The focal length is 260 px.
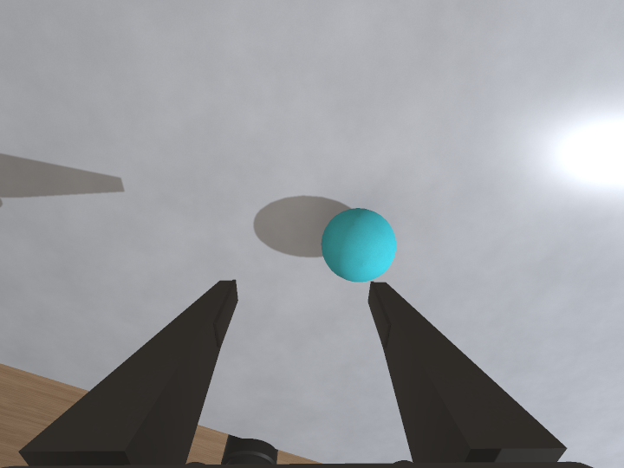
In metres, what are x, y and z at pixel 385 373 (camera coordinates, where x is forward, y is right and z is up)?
(0.361, 0.101, -0.192)

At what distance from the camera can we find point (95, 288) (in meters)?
0.302

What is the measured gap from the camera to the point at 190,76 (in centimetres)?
21.6

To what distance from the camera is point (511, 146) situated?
0.239 meters

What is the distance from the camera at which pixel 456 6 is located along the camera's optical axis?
0.647ft

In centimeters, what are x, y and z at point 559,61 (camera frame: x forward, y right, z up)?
(21.2, 20.0, 13.9)

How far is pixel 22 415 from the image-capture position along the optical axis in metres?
1.364

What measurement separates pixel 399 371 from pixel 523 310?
0.326 metres

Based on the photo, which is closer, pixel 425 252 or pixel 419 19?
pixel 419 19

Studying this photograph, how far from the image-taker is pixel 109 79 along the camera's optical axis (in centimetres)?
21.6

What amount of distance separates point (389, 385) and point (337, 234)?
0.913 feet

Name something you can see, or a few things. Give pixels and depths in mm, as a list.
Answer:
- ball (358,244): 208 mm

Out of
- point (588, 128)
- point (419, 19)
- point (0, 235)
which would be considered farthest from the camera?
point (0, 235)

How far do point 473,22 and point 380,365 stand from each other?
0.374m

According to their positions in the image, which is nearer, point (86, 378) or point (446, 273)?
point (446, 273)

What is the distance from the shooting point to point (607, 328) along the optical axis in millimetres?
329

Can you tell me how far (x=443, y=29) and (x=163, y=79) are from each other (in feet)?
0.744

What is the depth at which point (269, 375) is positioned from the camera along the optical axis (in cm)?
36.3
